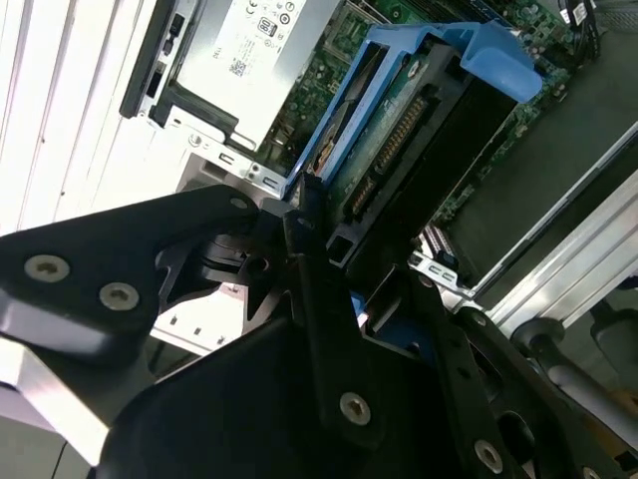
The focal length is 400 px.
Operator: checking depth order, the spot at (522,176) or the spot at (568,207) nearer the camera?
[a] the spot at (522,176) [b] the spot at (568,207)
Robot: b
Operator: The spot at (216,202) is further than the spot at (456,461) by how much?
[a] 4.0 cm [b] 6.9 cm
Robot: a
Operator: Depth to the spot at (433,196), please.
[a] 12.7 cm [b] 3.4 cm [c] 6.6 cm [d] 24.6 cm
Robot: a
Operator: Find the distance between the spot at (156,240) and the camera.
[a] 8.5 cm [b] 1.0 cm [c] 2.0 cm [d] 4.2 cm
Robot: a
